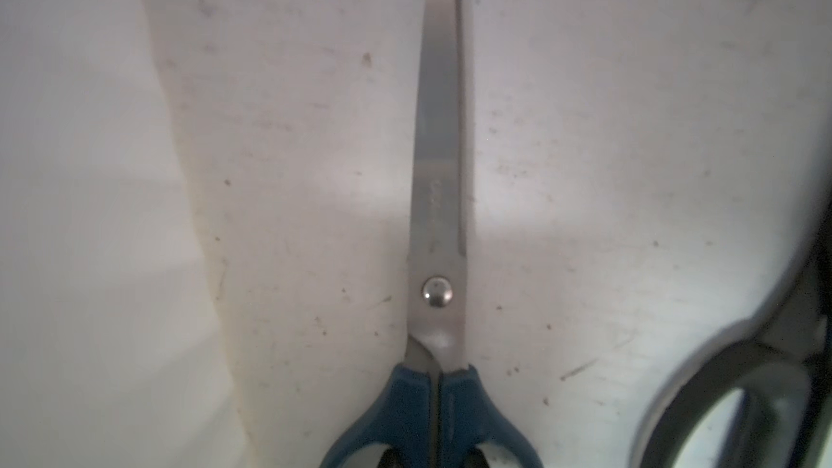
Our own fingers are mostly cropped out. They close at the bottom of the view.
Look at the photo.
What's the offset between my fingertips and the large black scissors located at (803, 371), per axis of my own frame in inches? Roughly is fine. Should be 4 inches right, 1 inch up and 0 inches forward.
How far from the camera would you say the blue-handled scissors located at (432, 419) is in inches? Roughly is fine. Looks like 3 inches.
